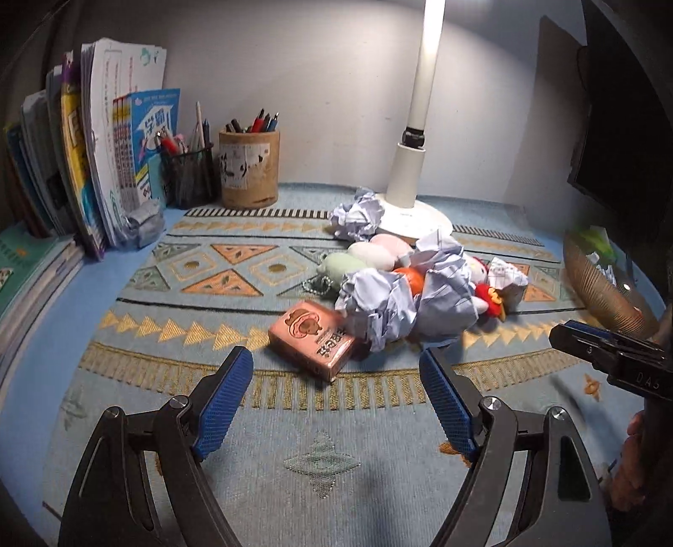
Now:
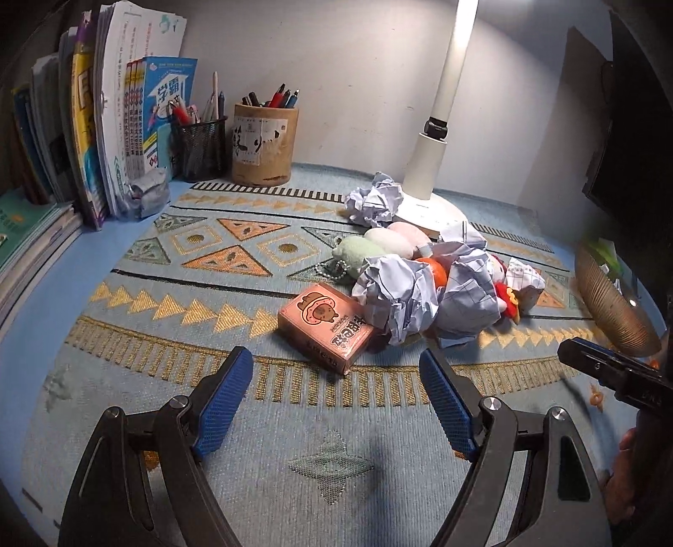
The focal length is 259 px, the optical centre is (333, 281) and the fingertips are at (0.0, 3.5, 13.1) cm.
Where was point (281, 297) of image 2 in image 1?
[272, 314]
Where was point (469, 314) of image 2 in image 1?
[446, 318]
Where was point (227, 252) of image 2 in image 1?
[222, 276]
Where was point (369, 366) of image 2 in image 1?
[354, 372]
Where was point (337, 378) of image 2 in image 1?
[325, 385]
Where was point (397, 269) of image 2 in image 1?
[372, 282]
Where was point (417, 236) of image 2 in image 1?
[398, 246]
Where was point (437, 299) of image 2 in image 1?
[415, 306]
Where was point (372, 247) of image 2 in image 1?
[353, 262]
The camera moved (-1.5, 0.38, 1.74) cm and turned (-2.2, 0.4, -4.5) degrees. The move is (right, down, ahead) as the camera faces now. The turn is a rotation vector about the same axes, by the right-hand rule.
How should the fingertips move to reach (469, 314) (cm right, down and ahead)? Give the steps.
Match in image 1: (446, 318)
Lens distortion: too large to triangulate
Depth ≈ 16.7 cm
Right of the camera ≈ 9.8 cm
Down from the camera ≈ 2.4 cm
Offset = (right, down, depth) − fingertips = (9.8, 2.4, 16.7) − (0.0, 3.5, 13.1) = (9.8, -1.1, 3.6) cm
Is that point where the fingertips would close? no
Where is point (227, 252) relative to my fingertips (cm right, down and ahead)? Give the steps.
Match in image 1: (222, 276)
Lens distortion: small
Without the rotation = (222, 276) rotated by (2.2, -0.4, 4.5) degrees = (221, 257)
Shift in x = 221 − 227 = -6 px, too small to triangulate
Depth ≈ 23.1 cm
Right of the camera ≈ -10.0 cm
Down from the camera ≈ -2.7 cm
Offset = (right, down, depth) − fingertips = (-10.0, -2.7, 23.1) − (0.0, 3.5, 13.1) = (-10.0, -6.2, 10.0) cm
Is that point where the fingertips would close? no
